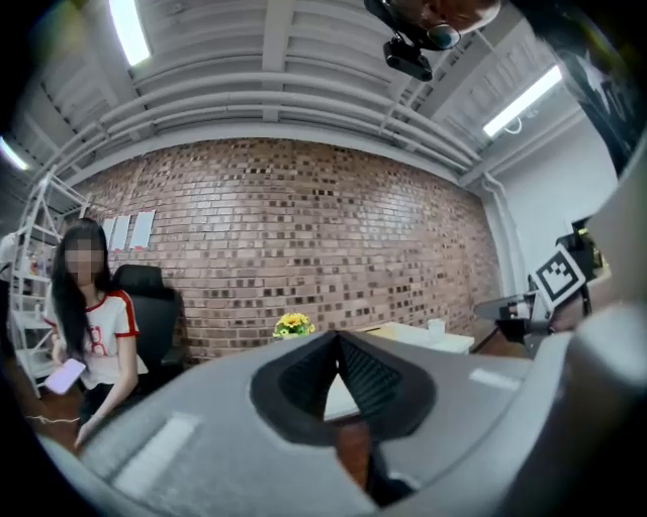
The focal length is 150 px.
Is the cup located at (435, 326) at a shallower depth than the spot at pixel (326, 201)? (yes/no) Answer: Yes.
Is the spot at pixel (322, 347) at a shallower depth than the spot at pixel (298, 176)? (yes/no) Answer: Yes.
Is the spot at pixel (215, 190) at a shallower depth than the spot at pixel (405, 337)? (yes/no) Answer: No.
Depth reading at the spot at pixel (220, 174)? Tell me briefly. Answer: From where the picture was taken, the spot at pixel (220, 174) is about 35.3 inches away.
If I'm looking through this camera, how far away is the spot at pixel (295, 280)? Tell me briefly. Answer: From the lens, the spot at pixel (295, 280) is about 35.2 inches away.
